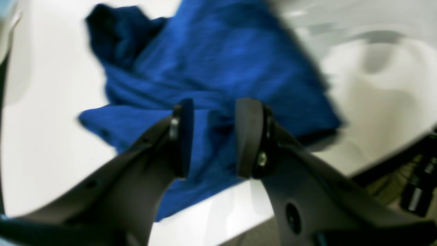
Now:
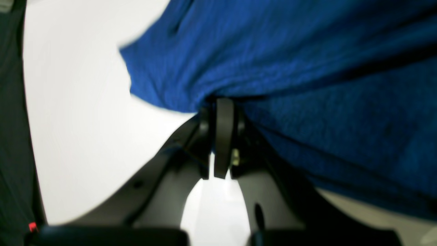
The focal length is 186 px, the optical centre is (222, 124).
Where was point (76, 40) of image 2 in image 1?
[41, 131]
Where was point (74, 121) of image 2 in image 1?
[33, 195]
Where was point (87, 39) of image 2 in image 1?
[50, 129]
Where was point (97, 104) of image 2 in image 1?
[54, 175]
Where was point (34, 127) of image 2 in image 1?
out of view
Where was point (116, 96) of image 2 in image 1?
[71, 165]
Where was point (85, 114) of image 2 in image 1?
[43, 186]
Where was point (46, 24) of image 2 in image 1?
[16, 123]
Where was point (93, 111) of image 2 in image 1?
[50, 182]
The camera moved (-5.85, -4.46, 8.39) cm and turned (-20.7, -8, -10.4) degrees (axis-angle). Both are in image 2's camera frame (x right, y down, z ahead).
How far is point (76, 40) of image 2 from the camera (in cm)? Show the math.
In image 1: (41, 131)
Lens distortion: small
Corrected for the turn = (41, 131) rotated by (20.7, 8, 10.4) degrees = (81, 35)
Shift in x = 81 − 76 = 5 px, too small to triangulate
Depth by eye ≈ 20.8 cm
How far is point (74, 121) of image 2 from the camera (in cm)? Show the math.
In image 1: (33, 195)
Lens distortion: too large to triangulate
Depth by eye ≈ 21.4 cm
